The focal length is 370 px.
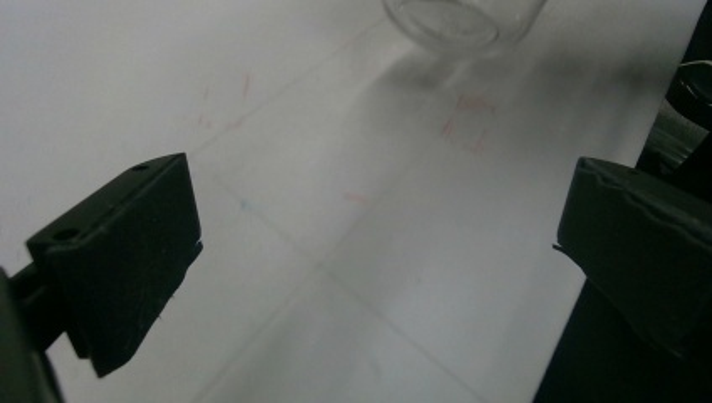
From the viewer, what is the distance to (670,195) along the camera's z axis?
0.066 meters

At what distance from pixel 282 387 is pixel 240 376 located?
17 millimetres

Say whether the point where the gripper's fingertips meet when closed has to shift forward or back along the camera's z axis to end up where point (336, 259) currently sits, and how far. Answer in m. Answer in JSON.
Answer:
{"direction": "forward", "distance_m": 0.070}

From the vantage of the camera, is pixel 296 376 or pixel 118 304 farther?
pixel 296 376

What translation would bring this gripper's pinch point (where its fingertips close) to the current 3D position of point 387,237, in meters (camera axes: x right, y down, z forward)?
(0.011, 0.023, 0.079)

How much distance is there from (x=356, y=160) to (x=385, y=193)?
0.086ft

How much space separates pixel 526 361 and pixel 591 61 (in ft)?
0.808

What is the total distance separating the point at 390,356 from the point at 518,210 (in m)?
0.109

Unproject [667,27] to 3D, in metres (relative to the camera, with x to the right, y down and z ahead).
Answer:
(0.279, -0.156, 0.325)

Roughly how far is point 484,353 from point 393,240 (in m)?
0.066

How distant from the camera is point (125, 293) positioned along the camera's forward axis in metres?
0.063

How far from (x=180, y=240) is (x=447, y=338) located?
12.9cm

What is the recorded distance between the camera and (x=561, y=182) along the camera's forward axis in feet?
0.720

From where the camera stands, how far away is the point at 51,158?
0.184 metres

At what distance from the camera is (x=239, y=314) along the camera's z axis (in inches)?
6.25

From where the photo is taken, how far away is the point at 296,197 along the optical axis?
7.52 inches

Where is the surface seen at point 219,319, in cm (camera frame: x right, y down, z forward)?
(-5.9, 5.1, 15.7)

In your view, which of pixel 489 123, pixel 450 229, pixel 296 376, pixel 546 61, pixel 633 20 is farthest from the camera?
pixel 633 20

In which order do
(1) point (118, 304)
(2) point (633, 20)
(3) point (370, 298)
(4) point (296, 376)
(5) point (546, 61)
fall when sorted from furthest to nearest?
(2) point (633, 20) → (5) point (546, 61) → (3) point (370, 298) → (4) point (296, 376) → (1) point (118, 304)

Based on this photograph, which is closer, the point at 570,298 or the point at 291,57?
the point at 570,298

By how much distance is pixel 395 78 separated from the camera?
9.71 inches

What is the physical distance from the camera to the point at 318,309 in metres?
0.164

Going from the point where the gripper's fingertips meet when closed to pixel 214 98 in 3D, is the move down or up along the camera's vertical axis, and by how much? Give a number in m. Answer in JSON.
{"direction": "up", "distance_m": 0.058}

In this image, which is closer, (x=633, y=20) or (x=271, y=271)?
(x=271, y=271)

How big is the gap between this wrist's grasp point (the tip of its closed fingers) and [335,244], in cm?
7.9

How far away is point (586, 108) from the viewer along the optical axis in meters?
0.256

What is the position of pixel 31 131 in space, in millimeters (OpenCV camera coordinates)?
(-171, -37, 191)
